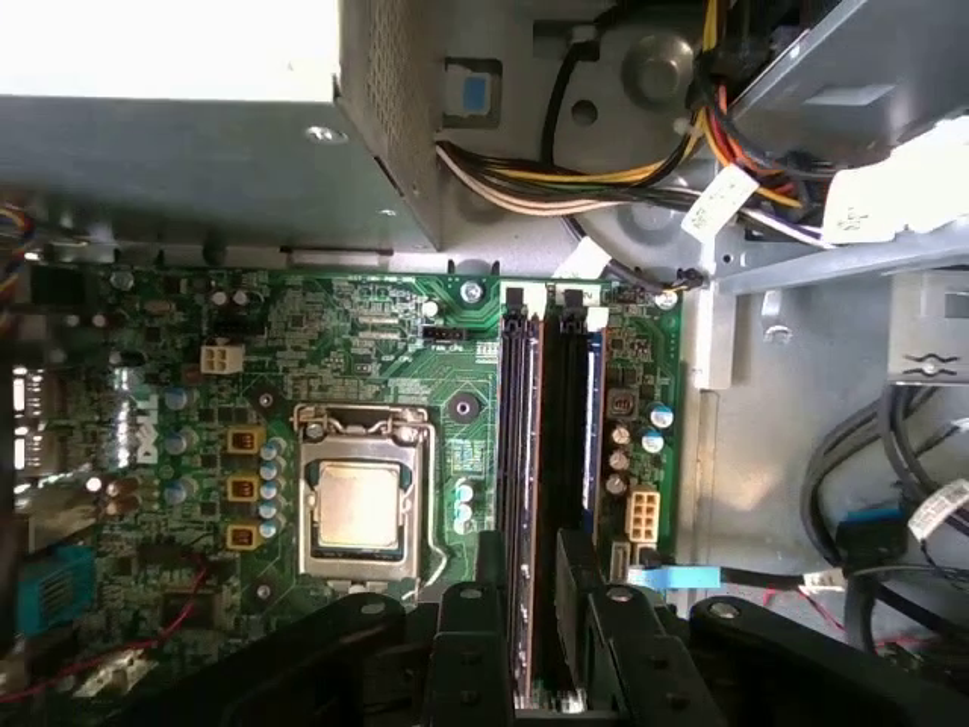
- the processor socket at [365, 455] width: 4.7 cm
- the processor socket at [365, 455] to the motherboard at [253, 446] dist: 4.2 cm
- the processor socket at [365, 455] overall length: 6.7 cm
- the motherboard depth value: 22.2 cm
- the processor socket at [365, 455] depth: 22.3 cm
